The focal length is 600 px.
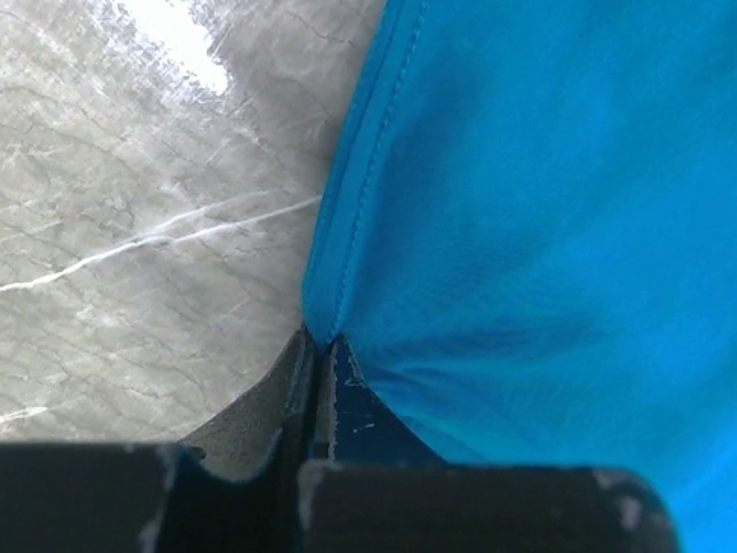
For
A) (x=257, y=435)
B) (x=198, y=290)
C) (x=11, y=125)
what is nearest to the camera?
(x=257, y=435)

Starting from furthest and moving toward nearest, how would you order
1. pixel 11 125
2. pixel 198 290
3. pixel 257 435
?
pixel 198 290, pixel 11 125, pixel 257 435

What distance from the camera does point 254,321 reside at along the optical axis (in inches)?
5.81

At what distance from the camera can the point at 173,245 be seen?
0.136 metres

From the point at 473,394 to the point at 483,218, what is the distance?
5.3 cm

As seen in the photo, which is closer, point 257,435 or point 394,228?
point 257,435

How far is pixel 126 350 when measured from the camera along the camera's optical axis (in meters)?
0.151

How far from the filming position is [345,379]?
0.108 m

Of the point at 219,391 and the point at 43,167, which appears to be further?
the point at 219,391

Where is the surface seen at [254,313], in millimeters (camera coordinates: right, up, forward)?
(-28, -9, 147)

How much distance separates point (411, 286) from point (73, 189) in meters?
0.079

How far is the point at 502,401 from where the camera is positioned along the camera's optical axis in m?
0.164

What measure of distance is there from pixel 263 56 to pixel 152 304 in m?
0.066

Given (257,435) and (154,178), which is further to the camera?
(154,178)

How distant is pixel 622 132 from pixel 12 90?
0.414 ft

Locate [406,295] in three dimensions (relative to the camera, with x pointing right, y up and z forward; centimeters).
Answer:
(0.9, -0.5, 14.4)

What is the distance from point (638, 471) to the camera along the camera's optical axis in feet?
0.578

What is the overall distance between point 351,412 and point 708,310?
107 mm

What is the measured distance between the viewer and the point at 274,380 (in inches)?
4.21

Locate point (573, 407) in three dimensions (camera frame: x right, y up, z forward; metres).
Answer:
(0.056, -0.036, 0.165)

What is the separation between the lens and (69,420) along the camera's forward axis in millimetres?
162

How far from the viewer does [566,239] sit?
0.454ft

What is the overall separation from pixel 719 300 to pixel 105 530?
0.157 meters
